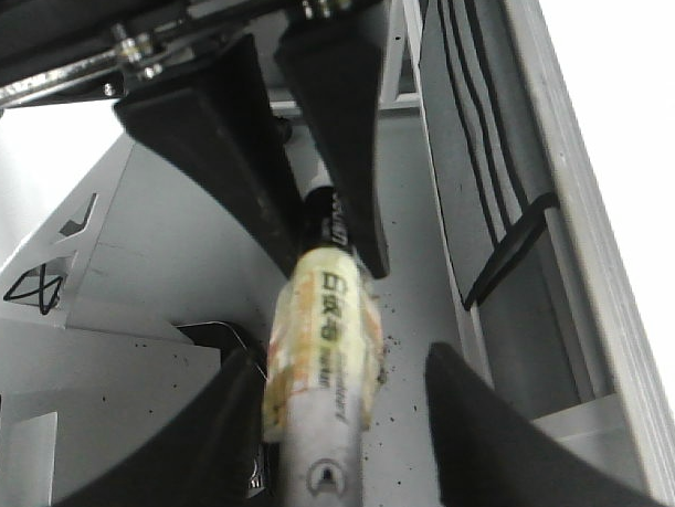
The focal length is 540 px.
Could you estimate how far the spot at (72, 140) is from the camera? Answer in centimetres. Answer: 44.3 cm
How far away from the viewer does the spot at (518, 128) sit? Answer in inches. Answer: 16.9 in
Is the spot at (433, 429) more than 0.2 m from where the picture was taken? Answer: no
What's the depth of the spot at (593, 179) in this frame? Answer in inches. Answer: 11.2 in
